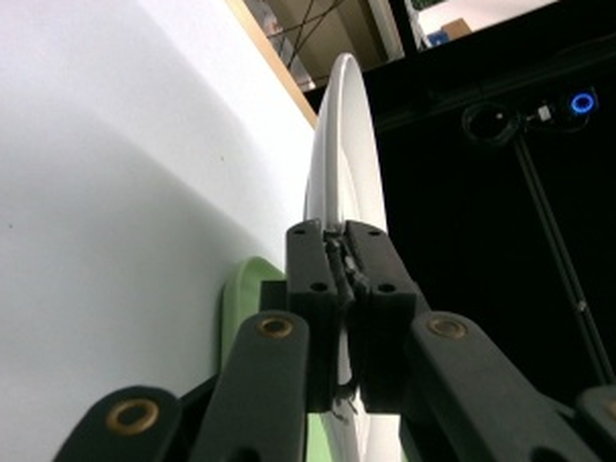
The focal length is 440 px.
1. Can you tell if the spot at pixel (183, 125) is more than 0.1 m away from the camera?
Yes
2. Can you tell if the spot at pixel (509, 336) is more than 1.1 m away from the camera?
No
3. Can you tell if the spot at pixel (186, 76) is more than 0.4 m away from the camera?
No
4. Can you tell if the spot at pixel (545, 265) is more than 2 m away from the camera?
No
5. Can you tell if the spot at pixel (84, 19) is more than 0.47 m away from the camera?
No
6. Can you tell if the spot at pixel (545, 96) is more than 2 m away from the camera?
No
